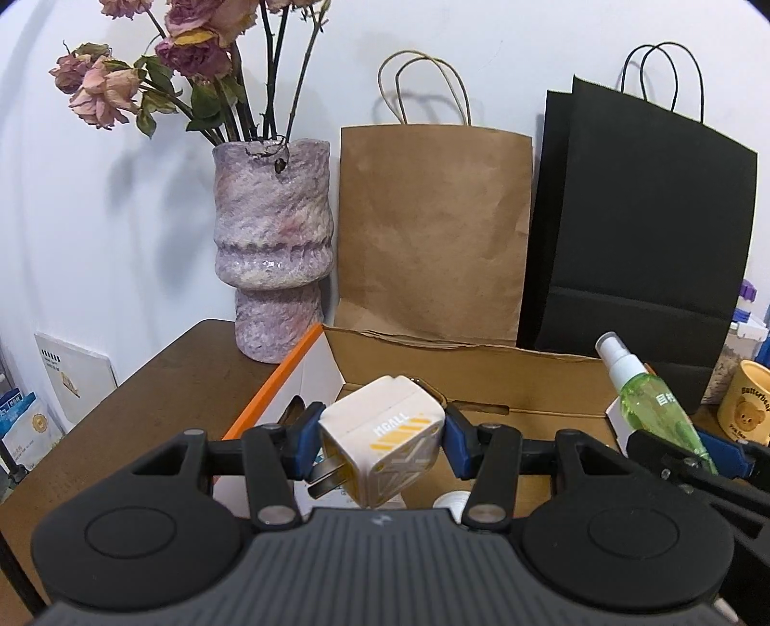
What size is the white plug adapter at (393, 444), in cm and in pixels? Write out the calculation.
True size ≈ 4.2 cm
Edge pixels: (361, 387), (414, 480)
Size in the image = √((414 - 361)² + (480 - 387)²) = 107 px
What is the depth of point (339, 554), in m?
0.049
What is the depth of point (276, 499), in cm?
6.5
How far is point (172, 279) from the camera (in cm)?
51.0
